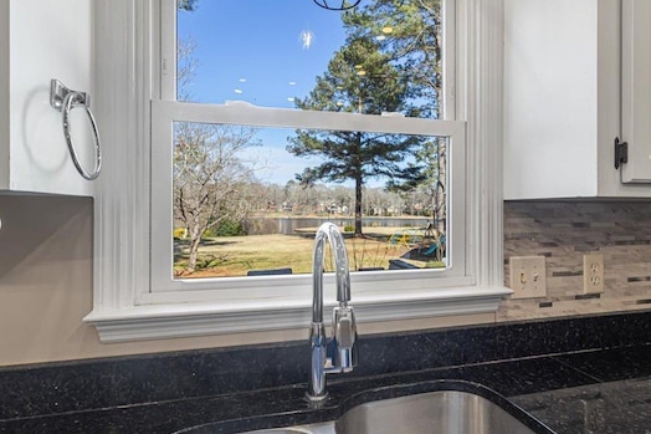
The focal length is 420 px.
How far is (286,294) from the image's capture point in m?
1.09

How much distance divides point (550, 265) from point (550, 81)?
530 mm

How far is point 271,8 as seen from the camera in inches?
44.4

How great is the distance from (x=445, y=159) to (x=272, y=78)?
0.54m

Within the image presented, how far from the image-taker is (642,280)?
1.29 meters

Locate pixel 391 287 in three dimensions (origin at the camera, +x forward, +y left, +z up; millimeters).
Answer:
(1145, -185, -194)

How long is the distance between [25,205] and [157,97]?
0.37m

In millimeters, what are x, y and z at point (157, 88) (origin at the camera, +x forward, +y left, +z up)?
(1035, 410, 313)

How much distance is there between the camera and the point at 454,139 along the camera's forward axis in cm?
119

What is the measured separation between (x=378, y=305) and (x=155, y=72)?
2.62 ft

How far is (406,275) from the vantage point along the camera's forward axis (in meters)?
1.17

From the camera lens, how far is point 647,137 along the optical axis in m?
0.89

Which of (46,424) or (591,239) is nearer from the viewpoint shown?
(46,424)

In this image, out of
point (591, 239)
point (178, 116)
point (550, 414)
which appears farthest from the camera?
point (591, 239)

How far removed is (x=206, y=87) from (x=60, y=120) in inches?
15.9

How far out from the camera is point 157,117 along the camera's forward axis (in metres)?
1.02

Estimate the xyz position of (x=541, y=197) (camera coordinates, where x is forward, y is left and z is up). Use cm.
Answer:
(104, -55, 5)

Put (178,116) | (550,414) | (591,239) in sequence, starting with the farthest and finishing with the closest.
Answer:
(591,239), (178,116), (550,414)

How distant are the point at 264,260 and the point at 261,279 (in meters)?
0.05

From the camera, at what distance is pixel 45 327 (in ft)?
3.09

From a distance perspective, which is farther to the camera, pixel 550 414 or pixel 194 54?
pixel 194 54

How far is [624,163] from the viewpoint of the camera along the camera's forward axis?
35.0 inches

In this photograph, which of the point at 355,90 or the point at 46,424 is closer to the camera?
the point at 46,424
